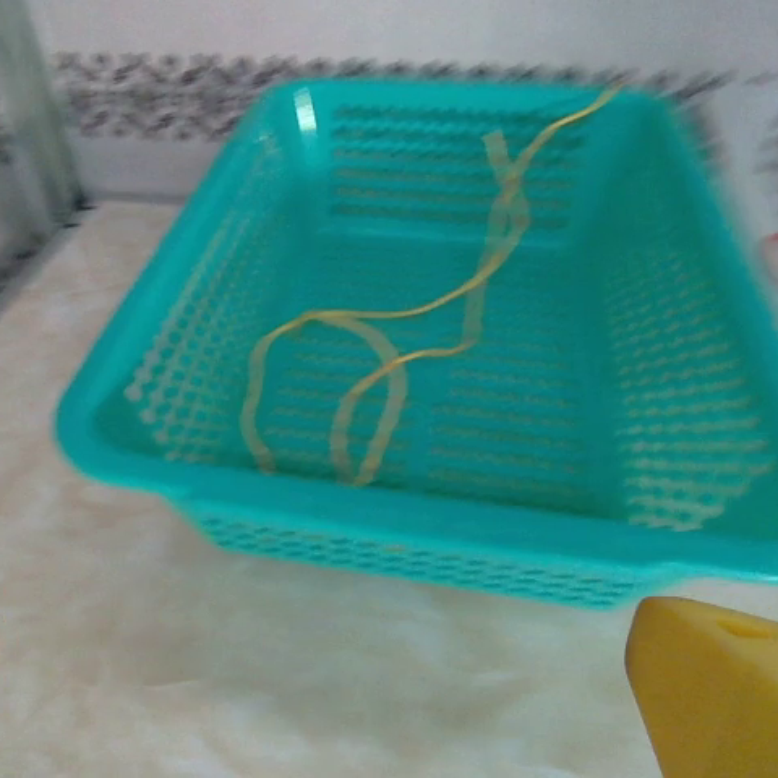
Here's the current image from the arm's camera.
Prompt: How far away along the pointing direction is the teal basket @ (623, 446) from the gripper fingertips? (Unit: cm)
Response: 20.2 centimetres

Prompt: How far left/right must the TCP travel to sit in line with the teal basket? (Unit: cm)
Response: 15.5 centimetres right

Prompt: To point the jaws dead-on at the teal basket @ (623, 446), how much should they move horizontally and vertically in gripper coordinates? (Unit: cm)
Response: 15.5 centimetres right, 8.8 centimetres down

